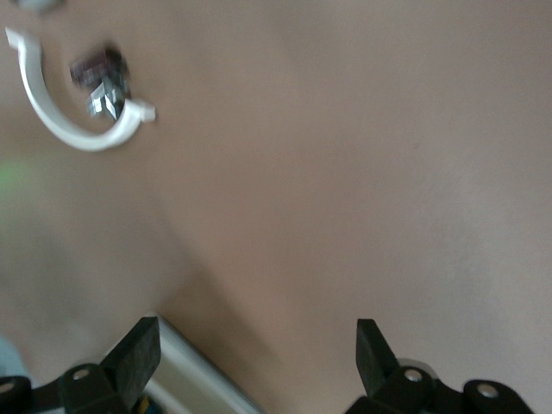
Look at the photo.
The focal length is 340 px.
Operator: In terms of distance to the camera, which is greater: the spot at pixel (492, 117) or the spot at pixel (114, 231)?
Robot: The spot at pixel (114, 231)
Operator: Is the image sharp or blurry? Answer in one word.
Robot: Blurry
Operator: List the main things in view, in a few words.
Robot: Black gripper fingers, curved white piece, small dark and shiny object, pale straight-edged object
Operator: Of the two, the spot at pixel (136, 342) and the point located at (100, 73), which one is farther back?
Robot: The point located at (100, 73)
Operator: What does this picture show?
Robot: A robot gripper's black fingers are at the bottom of a view of a plain, light brownish surface, with a curved white piece and a small dark and shiny object at the upper left.
Operator: Compute the depth of the spot at pixel (461, 260) in camera coordinates.
Robot: 0.378 m
